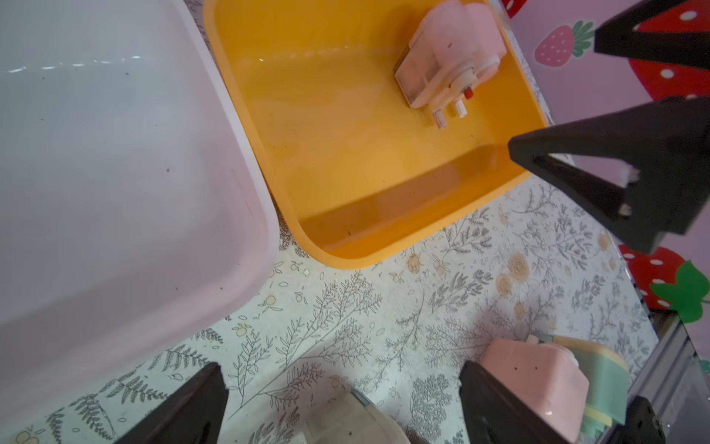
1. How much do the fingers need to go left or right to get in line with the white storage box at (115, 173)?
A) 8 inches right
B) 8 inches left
B
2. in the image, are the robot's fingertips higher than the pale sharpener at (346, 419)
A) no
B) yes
B
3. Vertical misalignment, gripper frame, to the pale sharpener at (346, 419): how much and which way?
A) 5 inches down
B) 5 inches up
A
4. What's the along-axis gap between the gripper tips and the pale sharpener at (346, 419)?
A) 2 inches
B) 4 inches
A
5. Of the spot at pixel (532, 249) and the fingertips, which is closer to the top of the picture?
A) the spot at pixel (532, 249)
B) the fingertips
A
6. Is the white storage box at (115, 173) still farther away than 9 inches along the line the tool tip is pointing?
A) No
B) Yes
A
